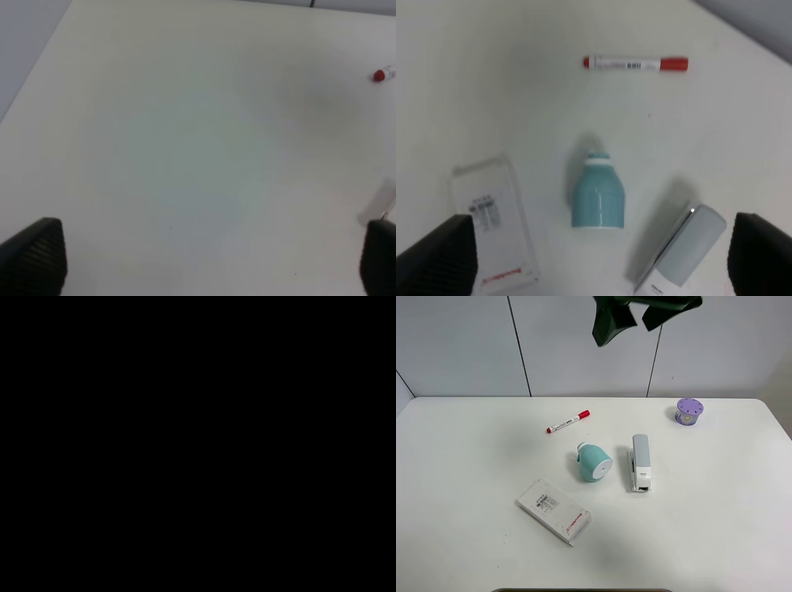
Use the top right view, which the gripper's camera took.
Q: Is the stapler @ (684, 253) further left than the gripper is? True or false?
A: false
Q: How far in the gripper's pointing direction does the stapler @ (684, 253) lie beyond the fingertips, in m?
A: 0.225 m forward.
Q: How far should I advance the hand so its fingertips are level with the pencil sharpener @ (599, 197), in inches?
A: 9.4 in ahead.
